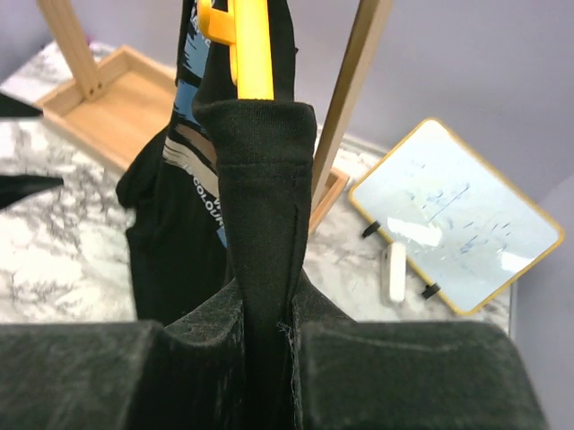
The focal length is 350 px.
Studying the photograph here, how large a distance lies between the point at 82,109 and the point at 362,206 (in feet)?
1.97

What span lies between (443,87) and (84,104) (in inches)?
27.82

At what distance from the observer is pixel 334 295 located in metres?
0.60

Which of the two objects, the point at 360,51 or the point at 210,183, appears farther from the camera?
the point at 210,183

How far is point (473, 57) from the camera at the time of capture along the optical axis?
561 millimetres

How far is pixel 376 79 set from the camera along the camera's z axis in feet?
2.16

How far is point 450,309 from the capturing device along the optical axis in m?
0.61

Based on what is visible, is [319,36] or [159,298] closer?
[159,298]

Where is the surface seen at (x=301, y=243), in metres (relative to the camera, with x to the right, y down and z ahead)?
(0.004, 0.008, 0.108)

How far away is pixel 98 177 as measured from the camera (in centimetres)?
65.7

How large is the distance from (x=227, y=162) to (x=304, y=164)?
0.90 inches

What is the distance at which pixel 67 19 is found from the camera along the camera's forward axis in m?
0.59

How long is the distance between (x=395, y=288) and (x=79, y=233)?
0.54 m

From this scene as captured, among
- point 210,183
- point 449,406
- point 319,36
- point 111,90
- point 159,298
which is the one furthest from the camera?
point 111,90

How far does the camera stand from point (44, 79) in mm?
755

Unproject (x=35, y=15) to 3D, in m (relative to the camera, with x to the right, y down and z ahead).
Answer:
(-0.578, -0.459, 0.797)

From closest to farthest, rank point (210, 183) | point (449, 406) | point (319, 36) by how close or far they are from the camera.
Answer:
point (449, 406) → point (210, 183) → point (319, 36)

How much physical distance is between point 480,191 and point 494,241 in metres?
0.09

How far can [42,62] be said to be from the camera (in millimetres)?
779

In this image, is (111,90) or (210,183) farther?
(111,90)

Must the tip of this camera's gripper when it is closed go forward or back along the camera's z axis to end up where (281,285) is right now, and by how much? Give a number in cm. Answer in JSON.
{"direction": "back", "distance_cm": 4.8}

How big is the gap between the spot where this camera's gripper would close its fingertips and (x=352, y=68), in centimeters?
24.7

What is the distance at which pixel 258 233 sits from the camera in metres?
0.10

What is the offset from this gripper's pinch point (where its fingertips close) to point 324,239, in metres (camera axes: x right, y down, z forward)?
(0.072, 0.024, 0.503)

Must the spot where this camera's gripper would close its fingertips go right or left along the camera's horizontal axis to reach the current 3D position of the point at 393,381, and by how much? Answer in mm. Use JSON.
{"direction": "right", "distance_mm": 16}

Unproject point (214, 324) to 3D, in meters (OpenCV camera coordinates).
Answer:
(-0.016, 0.024, 0.077)

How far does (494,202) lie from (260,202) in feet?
1.96
